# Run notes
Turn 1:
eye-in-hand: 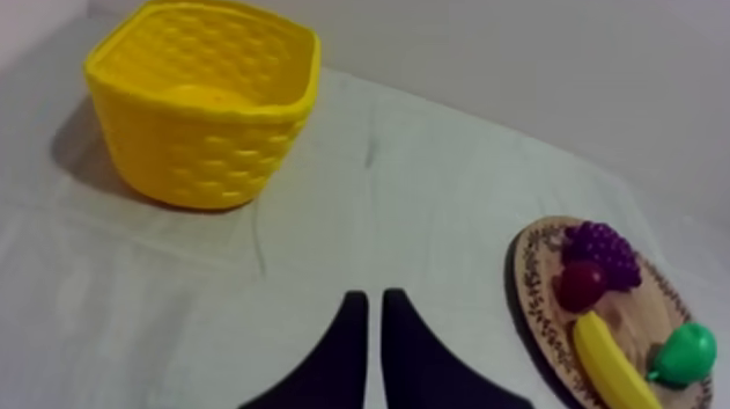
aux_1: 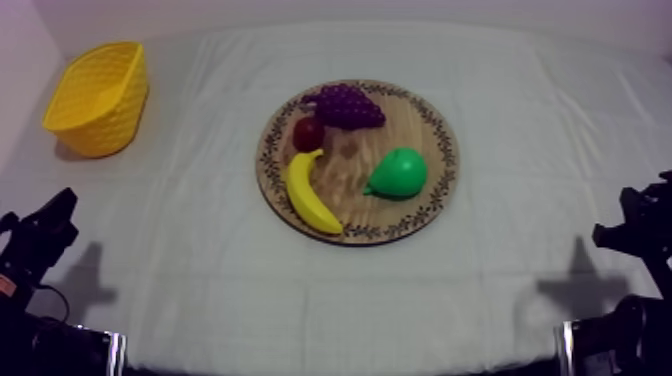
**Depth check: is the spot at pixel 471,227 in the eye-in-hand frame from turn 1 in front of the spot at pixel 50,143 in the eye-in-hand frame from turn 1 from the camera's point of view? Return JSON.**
{"value": false}

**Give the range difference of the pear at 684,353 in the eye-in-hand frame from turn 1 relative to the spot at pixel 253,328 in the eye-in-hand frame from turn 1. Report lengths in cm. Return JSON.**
{"value_cm": 6.4}

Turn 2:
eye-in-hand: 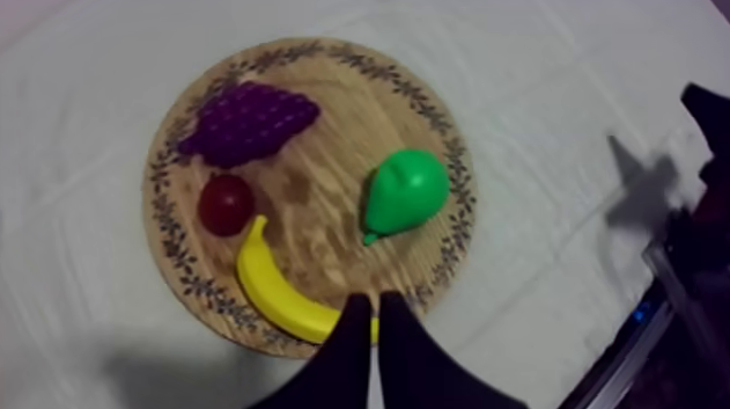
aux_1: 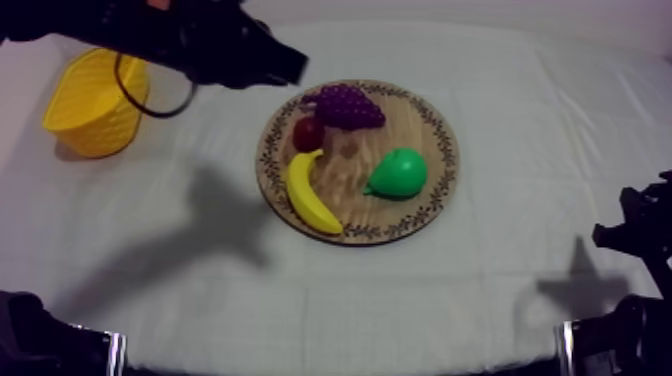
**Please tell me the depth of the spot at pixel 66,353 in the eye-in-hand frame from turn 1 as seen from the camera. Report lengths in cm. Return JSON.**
{"value_cm": 23.4}

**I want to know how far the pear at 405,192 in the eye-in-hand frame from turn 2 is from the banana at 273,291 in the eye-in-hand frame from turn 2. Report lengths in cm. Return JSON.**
{"value_cm": 13.9}

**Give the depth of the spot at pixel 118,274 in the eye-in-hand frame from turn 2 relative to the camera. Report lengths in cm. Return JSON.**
{"value_cm": 37.9}

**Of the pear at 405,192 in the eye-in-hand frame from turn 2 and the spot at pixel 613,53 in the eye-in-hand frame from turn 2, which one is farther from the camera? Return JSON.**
{"value": "spot at pixel 613,53 in the eye-in-hand frame from turn 2"}

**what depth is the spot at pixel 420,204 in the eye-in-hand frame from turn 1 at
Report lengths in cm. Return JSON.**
{"value_cm": 49.1}

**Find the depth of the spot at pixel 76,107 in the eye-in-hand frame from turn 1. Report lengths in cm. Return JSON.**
{"value_cm": 41.8}

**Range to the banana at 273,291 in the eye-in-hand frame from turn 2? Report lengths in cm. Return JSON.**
{"value_cm": 35.9}

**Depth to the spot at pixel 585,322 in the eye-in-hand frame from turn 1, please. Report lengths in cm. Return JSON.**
{"value_cm": 38.7}

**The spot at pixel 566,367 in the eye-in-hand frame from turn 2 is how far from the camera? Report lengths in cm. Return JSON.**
{"value_cm": 42.4}

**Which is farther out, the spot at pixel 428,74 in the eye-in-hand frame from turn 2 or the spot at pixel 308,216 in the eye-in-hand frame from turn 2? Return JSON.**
{"value": "spot at pixel 428,74 in the eye-in-hand frame from turn 2"}

